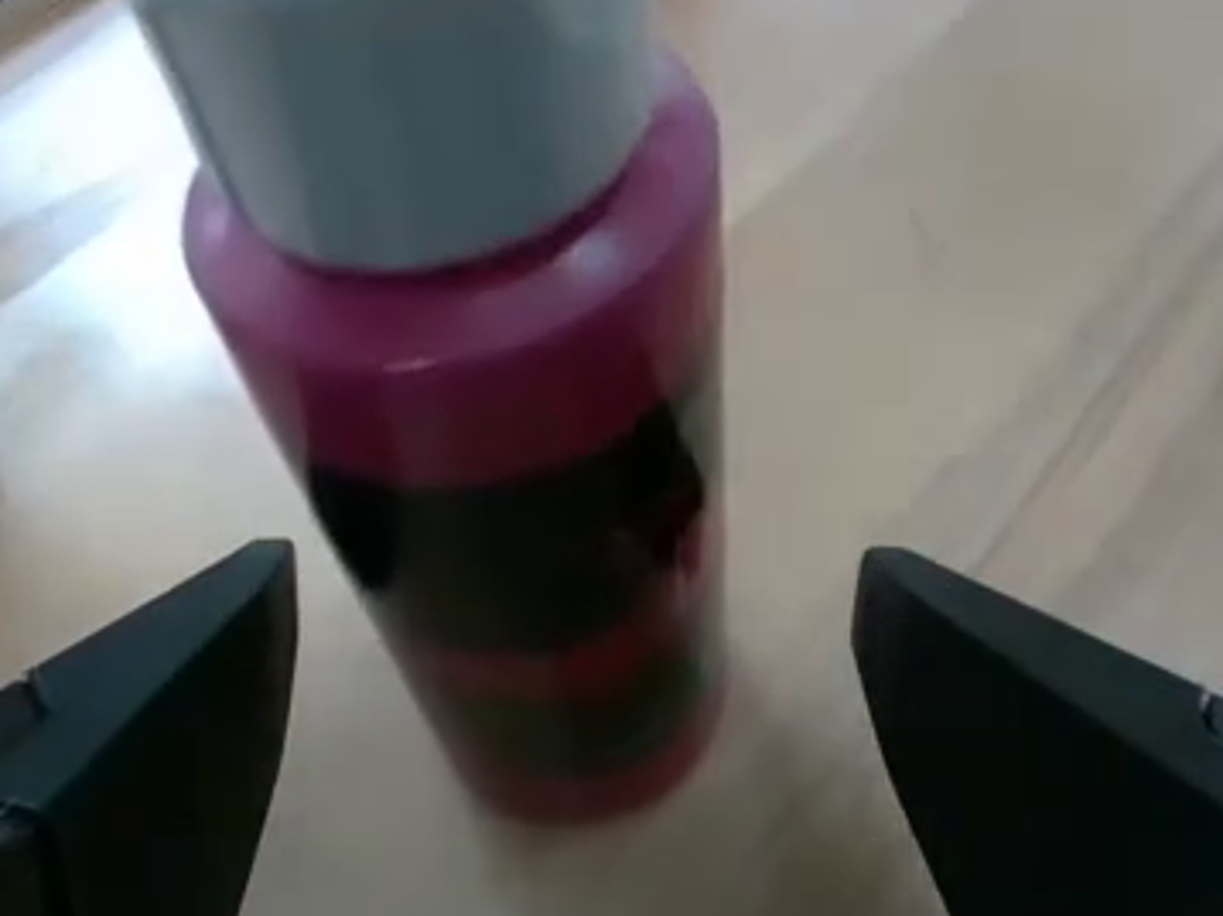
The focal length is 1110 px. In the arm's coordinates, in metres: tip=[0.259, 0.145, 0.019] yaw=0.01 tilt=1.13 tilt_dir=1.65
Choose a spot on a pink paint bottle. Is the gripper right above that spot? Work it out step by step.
Pink paint bottle: pixel (452, 227)
Where the gripper would land: (598, 741)
Error right in the picture ≈ -0.003 m
Error up in the picture ≈ -0.012 m (measured parallel to the ground, though from here the point appears above the landing spot)
Picture right, in the arm's axes = (cos(yaw), sin(yaw)) = (cos(0.01), sin(0.01)) = (1.000, 0.010)
Picture up, in the arm's axes = (-sin(yaw), cos(yaw)) = (-0.010, 1.000)
Move = error right * picture right + error up * picture up = -0.003 * (1.000, 0.010) + (-0.012) * (-0.010, 1.000) = (-0.003, -0.012) m
Target = tip + move = (0.259, 0.145) + (-0.003, -0.012) = (0.256, 0.133) m
Distance to move = sqrt((-0.003)^2 + (-0.012)^2) = 0.012 m
Lined up (within 0.02 m)? 0.012 < 0.02, so yes
